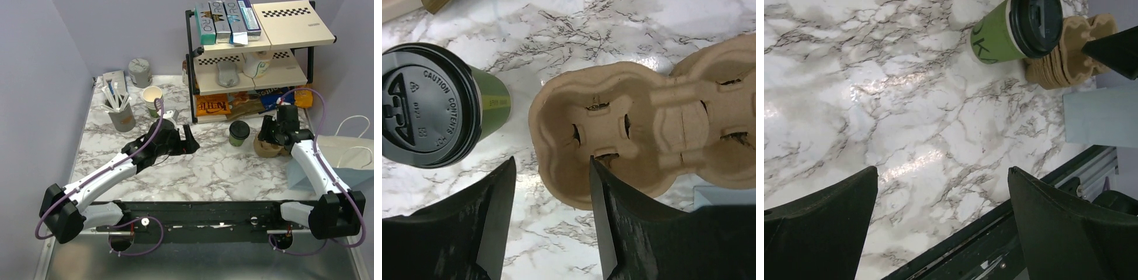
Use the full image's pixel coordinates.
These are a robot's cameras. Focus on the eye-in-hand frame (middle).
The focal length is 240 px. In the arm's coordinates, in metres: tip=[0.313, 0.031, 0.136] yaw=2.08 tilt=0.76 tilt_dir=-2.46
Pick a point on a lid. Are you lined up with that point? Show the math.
Lid: pixel (417, 112)
Spot straight below the gripper: (561, 152)
Gap right in the picture ≈ -0.093 m
Gap up in the picture ≈ 0.032 m
Picture right, in the arm's axes = (cos(yaw), sin(yaw)) = (cos(2.08), sin(2.08)) = (-0.487, 0.873)
Picture up, in the arm's axes = (-sin(yaw), cos(yaw)) = (-0.873, -0.487)
Move = gap right * picture right + gap up * picture up = -0.093 * (-0.487, 0.873) + 0.032 * (-0.873, -0.487) = (0.017, -0.097) m
Target = tip + move = (0.313, 0.031) + (0.017, -0.097) = (0.330, -0.066) m
Length of the move = sqrt(0.017^2 + (-0.097)^2) = 0.098 m
Lined up (within 0.02 m)? 0.098 >= 0.02, so no
